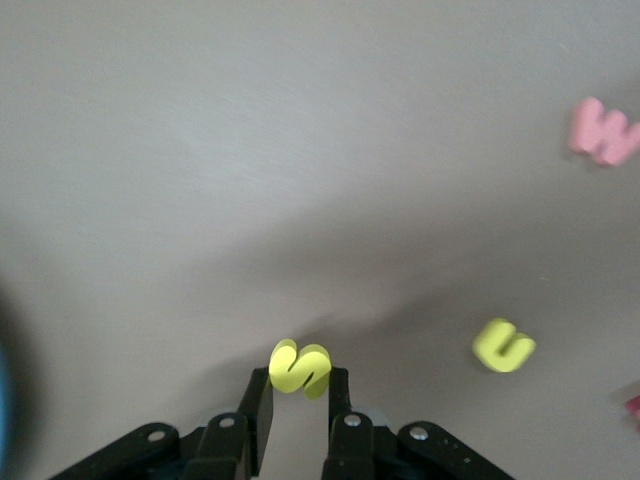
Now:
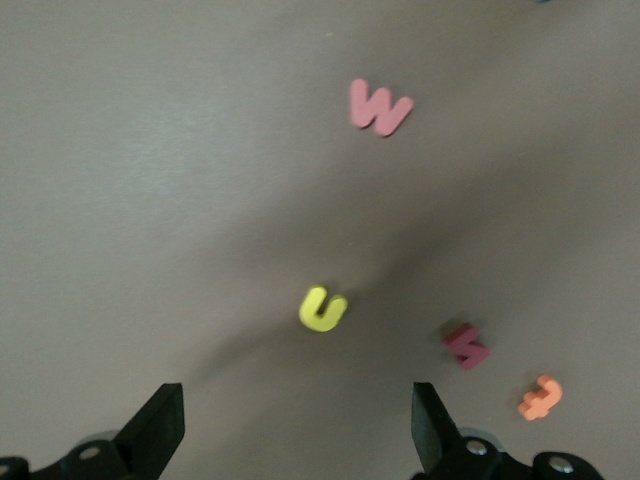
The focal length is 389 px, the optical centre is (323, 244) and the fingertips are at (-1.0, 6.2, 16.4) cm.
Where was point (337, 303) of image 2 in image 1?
[522, 343]
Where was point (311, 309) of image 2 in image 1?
[492, 345]
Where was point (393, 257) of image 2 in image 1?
[590, 300]
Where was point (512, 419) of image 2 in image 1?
out of view
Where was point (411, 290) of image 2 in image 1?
[603, 340]
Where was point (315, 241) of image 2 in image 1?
[506, 270]
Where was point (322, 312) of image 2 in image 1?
[504, 350]
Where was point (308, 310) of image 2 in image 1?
[488, 346]
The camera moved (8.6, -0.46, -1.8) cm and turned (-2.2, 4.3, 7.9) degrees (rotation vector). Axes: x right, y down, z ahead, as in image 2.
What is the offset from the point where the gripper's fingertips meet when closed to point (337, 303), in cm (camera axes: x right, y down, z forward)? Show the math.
In image 1: (522, 343)
Lens distortion: small
With the camera's turn undone = (522, 343) rotated by (2.2, -4.3, -7.9) degrees = (495, 299)
Shift in x = 495 - 337 = 158 px
Pixels from centre = 495 - 323 = 172 px
Depth = (focal length * move right - pixels from centre * move ahead) / shift = (389 * 8.6 - 172 * (-1.8)) / 158 = (3345.4 - (-309.6)) / 158 = 3655 / 158 = 23.1 cm
Right of the camera = (x - centre x) * depth / focal length = (337 - 323) * 23.1 / 389 = 0.8 cm
Down from the camera = (y - centre y) * depth / focal length = (303 - 244) * 23.1 / 389 = 3.5 cm
Offset = (right, down, depth) - fingertips = (0.8, 3.5, 23.1) - (-1.0, 6.2, 16.4) = (1.8, -2.7, 6.7) cm
Between the fingers? no
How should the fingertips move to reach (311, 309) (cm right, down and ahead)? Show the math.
In image 1: (492, 345)
Lens distortion: small
With the camera's turn undone = (492, 345) rotated by (2.2, -4.3, -7.9) degrees = (468, 305)
Shift in x = 468 - 311 = 157 px
Pixels from centre = 468 - 323 = 145 px
Depth = (focal length * move right - pixels from centre * move ahead) / shift = (389 * 8.6 - 145 * (-1.8)) / 157 = (3345.4 - (-261)) / 157 = 3606.4 / 157 = 23.0 cm
Right of the camera = (x - centre x) * depth / focal length = (311 - 323) * 23.0 / 389 = -0.7 cm
Down from the camera = (y - centre y) * depth / focal length = (309 - 244) * 23.0 / 389 = 3.8 cm
Offset = (right, down, depth) - fingertips = (-0.7, 3.8, 23.0) - (-1.0, 6.2, 16.4) = (0.3, -2.4, 6.6) cm
Between the fingers? no
